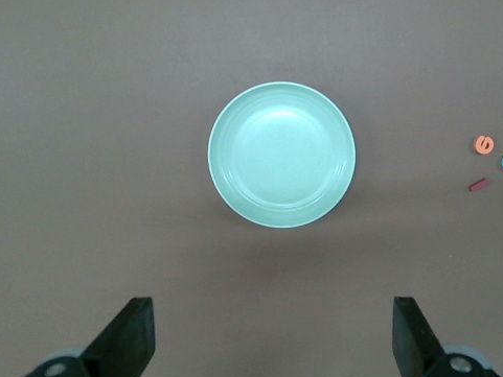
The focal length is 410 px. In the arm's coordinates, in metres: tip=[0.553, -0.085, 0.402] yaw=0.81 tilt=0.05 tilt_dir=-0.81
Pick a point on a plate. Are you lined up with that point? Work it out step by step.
Plate: at (281, 145)
Going straight down, the gripper lands at: (293, 158)
Error right in the picture: about -0.017 m
Error up in the picture: about 0.019 m
Picture right, in the arm's axes = (cos(yaw), sin(yaw)) = (cos(0.81), sin(0.81)) = (0.689, 0.724)
Picture up, in the arm's axes = (-sin(yaw), cos(yaw)) = (-0.724, 0.689)
Move = error right * picture right + error up * picture up = -0.017 * (0.689, 0.724) + 0.019 * (-0.724, 0.689) = (-0.025, 0.001) m
New position = tip + move = (0.553, -0.085) + (-0.025, 0.001) = (0.528, -0.084) m
Distance to move = sqrt((-0.025)^2 + 0.001^2) = 0.025 m
Lined up (within 0.02 m)? 0.025 >= 0.02, so no
